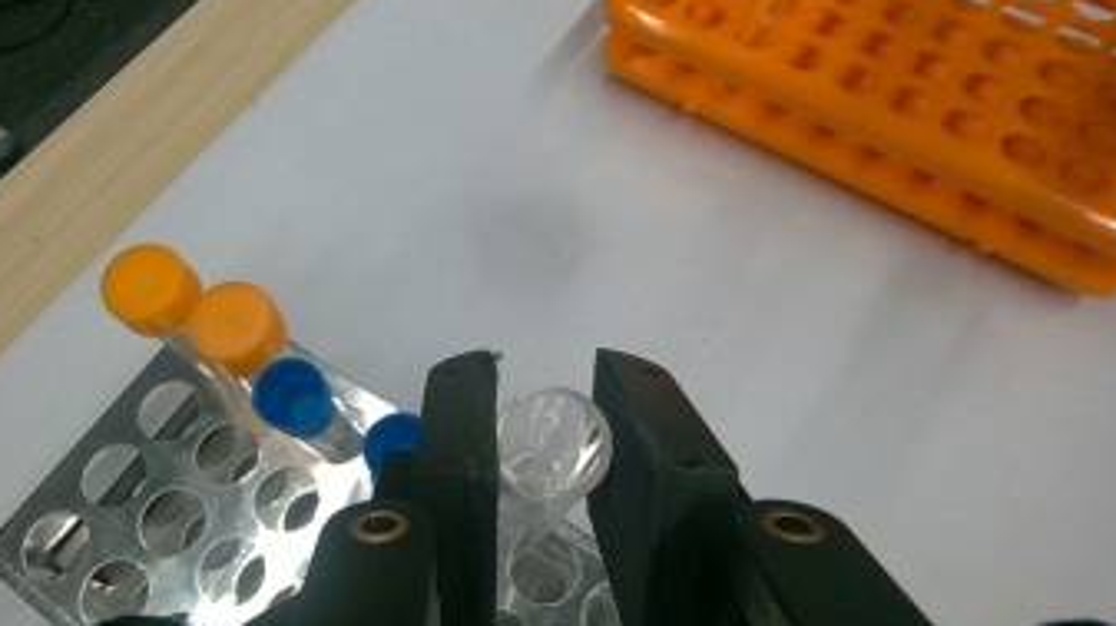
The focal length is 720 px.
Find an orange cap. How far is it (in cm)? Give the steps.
Position in the image: (236, 319)
Edges: (203, 293), (269, 358)
Apparent span = sqrt((269 - 203)**2 + (358 - 293)**2) = 93 px
Real span ~ 2.2 cm
Distance = focal length * real span / apparent span = 720 * 2.2 / 93 = 17.0 cm
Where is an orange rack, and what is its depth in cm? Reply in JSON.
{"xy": [965, 87], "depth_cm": 28.8}
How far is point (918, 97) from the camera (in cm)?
28.4
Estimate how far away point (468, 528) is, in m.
0.08
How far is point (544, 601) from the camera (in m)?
0.19
